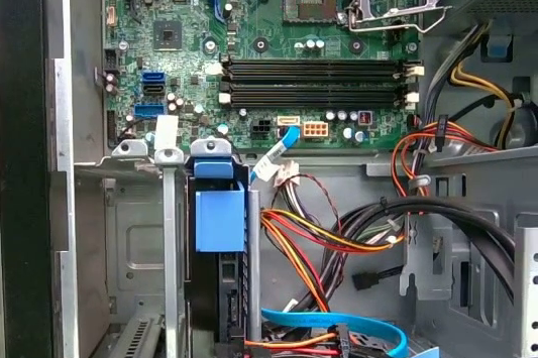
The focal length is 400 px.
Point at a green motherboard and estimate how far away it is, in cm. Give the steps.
Location: (182, 19)
Endpoints: (105, 56), (417, 56)
Span in the image = 417 − 105 = 312 px
Physical span ≈ 24.1 cm
Depth = focal length × physical span ÷ span in the image = 400 × 24.1 ÷ 312 = 30.9 cm
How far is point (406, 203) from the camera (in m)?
0.27
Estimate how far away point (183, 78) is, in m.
0.31
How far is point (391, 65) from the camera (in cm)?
30.5
